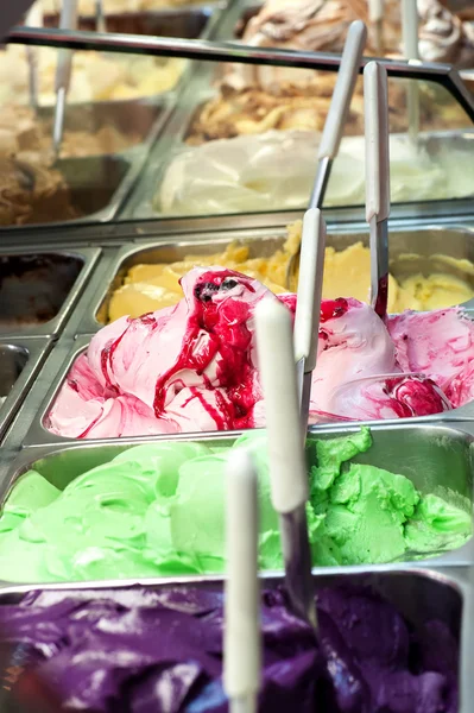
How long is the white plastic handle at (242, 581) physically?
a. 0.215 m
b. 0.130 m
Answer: b
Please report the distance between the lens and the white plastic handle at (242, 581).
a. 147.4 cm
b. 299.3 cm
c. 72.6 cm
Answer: c
